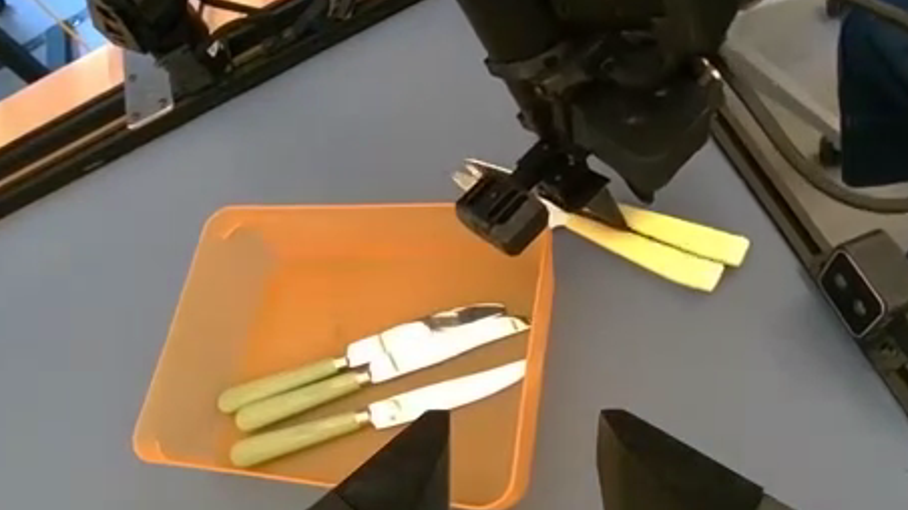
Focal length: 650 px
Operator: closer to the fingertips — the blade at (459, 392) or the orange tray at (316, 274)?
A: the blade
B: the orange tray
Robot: A: the blade
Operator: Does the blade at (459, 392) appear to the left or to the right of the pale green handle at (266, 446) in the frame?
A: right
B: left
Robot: A: right
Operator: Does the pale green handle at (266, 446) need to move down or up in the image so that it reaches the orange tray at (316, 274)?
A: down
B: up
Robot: B: up
